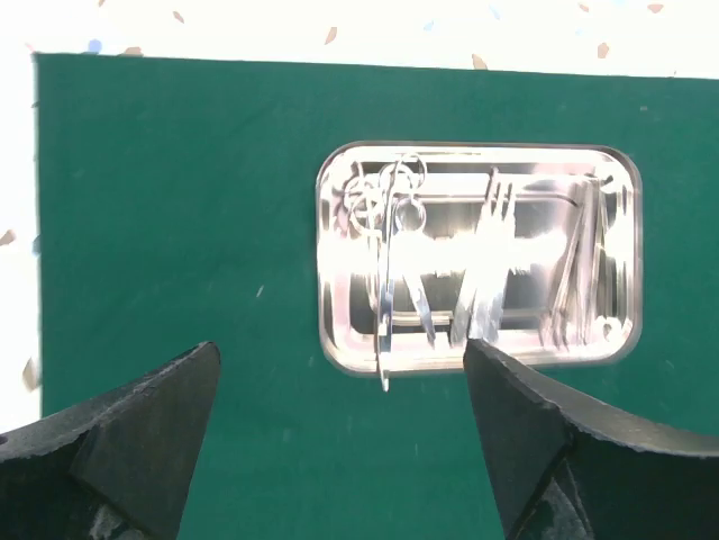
How far from the camera would you say the spot at pixel x=382, y=441 is? ~32.9 cm.
The spot at pixel x=23, y=259 to the spot at pixel x=479, y=221, how far? ~32.8 cm.
distance camera the spot at pixel x=690, y=420 ~35.5 cm.
